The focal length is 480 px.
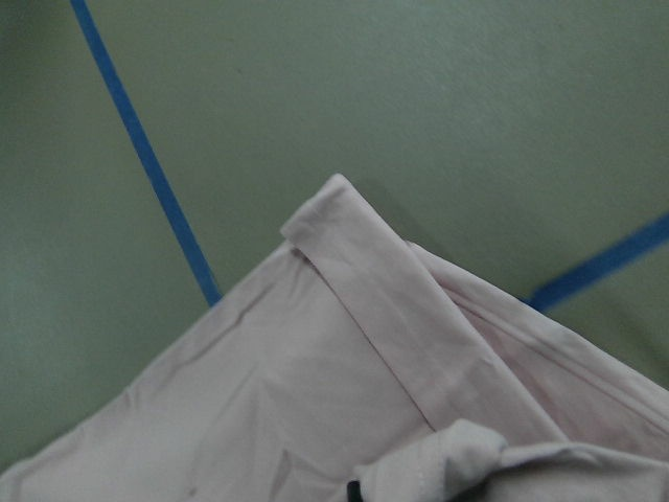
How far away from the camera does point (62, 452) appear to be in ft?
0.88

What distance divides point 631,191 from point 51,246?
31.2cm

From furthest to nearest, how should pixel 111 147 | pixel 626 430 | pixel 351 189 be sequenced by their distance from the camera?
pixel 111 147 > pixel 351 189 > pixel 626 430

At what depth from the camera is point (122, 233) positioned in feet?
0.92

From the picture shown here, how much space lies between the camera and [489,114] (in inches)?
8.85

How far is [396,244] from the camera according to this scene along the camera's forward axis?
0.23m

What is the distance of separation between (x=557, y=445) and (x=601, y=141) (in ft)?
0.42

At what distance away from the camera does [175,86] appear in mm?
285

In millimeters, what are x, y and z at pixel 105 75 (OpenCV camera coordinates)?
(-145, -109, 303)

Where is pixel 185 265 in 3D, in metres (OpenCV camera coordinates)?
(-0.082, 0.009, 0.265)

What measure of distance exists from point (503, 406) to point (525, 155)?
4.35 inches

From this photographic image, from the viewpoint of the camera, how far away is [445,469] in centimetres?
18.1

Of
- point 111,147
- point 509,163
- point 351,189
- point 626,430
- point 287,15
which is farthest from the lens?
point 111,147

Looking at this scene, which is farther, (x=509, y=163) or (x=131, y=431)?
(x=131, y=431)

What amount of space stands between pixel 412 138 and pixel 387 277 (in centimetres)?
6.9

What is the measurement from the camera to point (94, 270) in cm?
28.2

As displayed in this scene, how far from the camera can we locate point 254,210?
25.7 centimetres

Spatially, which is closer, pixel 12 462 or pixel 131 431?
pixel 131 431

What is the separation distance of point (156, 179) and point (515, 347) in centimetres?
21.2

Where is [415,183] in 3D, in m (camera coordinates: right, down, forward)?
(0.038, -0.032, 0.231)

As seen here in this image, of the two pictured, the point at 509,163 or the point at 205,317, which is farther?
the point at 205,317

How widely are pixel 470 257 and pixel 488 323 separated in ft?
0.10

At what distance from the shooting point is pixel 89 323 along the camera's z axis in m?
0.28
